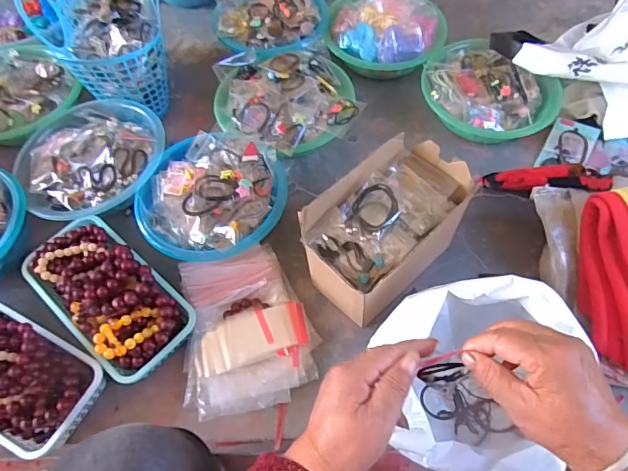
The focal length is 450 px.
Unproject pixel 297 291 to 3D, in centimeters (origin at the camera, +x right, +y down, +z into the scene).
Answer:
(-2.5, 8.4, 68.1)

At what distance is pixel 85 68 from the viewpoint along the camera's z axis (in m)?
0.770

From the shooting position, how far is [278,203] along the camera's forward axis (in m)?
0.679

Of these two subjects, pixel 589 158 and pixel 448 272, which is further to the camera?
pixel 589 158

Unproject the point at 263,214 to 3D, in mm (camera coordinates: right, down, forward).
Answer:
(-74, -31, 674)

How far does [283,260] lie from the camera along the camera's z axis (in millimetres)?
710

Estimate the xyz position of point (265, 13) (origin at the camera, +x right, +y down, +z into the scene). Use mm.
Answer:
(-92, -425, 872)

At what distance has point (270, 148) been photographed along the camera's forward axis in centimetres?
71.6

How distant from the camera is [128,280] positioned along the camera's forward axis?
62.0 centimetres

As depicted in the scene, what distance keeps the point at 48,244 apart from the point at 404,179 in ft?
1.660

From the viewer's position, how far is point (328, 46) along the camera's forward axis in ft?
2.792

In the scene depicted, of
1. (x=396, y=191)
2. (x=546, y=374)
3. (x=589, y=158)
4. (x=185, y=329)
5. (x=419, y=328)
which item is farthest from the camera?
(x=589, y=158)

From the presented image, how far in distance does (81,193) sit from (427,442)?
1.976 ft

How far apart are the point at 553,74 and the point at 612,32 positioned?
0.505 ft

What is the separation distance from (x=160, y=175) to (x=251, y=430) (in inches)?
15.45

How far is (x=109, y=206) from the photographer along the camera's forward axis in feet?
2.349

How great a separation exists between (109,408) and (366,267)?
1.300 feet

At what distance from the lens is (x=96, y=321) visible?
24.47 inches

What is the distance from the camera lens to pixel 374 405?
0.304 m

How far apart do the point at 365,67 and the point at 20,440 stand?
2.563ft

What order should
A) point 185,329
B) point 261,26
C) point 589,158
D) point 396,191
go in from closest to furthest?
1. point 396,191
2. point 185,329
3. point 589,158
4. point 261,26

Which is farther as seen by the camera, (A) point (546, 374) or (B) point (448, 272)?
(B) point (448, 272)
